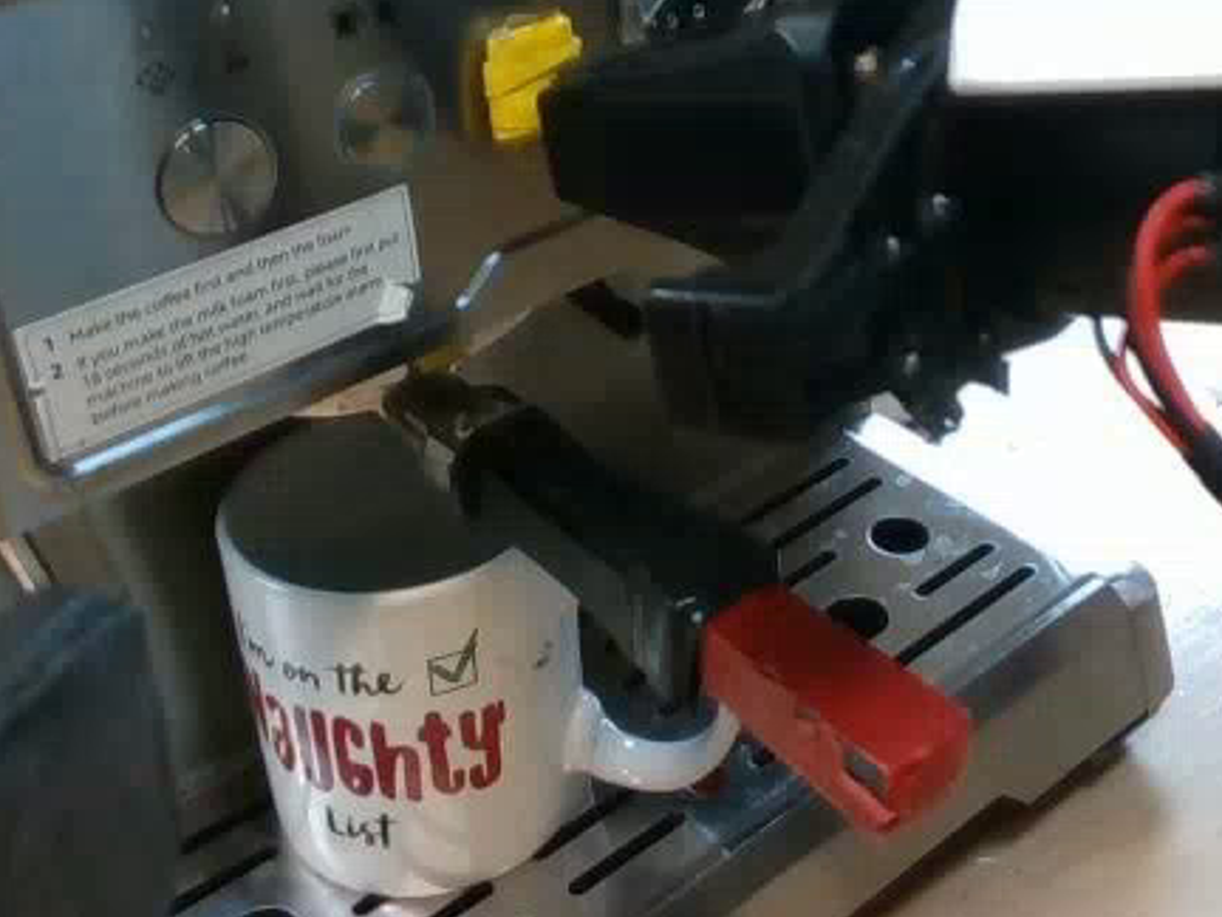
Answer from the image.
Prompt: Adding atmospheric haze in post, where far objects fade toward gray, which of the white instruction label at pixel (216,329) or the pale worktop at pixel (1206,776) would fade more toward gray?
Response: the pale worktop

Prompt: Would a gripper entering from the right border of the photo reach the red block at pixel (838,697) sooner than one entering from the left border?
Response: yes

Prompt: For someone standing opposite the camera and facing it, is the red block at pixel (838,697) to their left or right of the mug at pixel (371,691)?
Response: left

